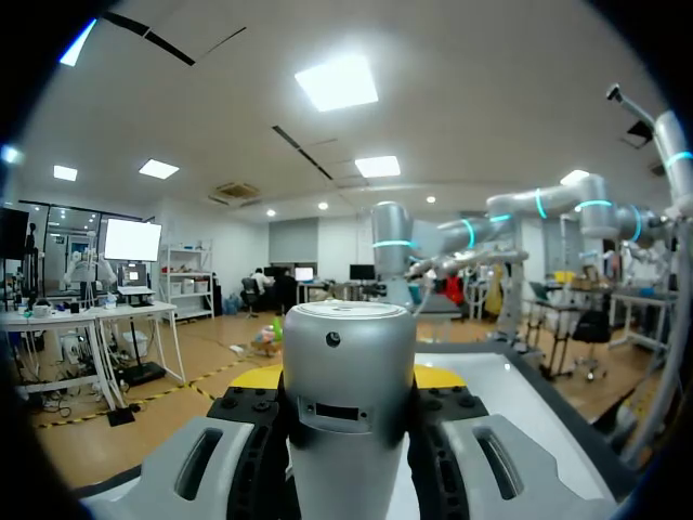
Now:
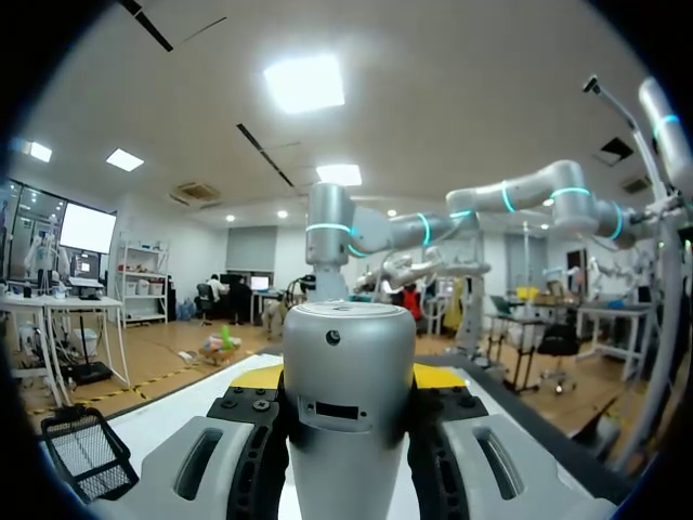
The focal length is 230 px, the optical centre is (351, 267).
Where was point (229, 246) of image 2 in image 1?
[270, 239]
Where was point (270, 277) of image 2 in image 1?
[314, 268]
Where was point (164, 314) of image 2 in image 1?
[210, 310]
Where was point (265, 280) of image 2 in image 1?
[310, 270]
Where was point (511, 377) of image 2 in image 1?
[547, 362]
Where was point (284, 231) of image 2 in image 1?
[325, 222]
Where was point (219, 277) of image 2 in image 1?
[263, 271]
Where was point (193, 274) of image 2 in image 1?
[237, 269]
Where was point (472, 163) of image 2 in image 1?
[506, 148]
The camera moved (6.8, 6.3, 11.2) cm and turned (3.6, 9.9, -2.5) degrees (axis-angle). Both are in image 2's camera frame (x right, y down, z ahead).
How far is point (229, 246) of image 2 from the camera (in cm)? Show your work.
Same point in image 1: (270, 239)
Lens distortion: too large to triangulate
Depth by eye ~ 509.7 cm
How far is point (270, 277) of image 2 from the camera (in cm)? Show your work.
Same point in image 1: (314, 268)
Lens distortion: small
Without the rotation = (314, 268) rotated by (-3.6, -9.9, 2.5) degrees = (271, 280)
Shift in y = 280 - 277 = 3 px, too small to triangulate
Depth by eye ~ 493.5 cm
